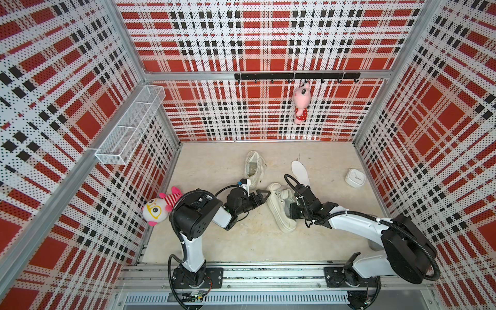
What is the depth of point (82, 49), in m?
0.613
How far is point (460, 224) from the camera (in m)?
0.632
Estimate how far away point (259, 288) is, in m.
0.732
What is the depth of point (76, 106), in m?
0.592
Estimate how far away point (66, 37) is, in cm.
56.4
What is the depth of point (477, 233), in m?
0.582
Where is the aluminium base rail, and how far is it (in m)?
(240, 286), 0.740 m
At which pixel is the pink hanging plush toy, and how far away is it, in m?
(302, 95), 0.921 m
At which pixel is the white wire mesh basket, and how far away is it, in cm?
(127, 131), 75.3 cm
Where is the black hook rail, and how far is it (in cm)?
(272, 76), 89.4 cm
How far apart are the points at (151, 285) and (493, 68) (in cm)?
133.3
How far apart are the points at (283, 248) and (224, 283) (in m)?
0.273
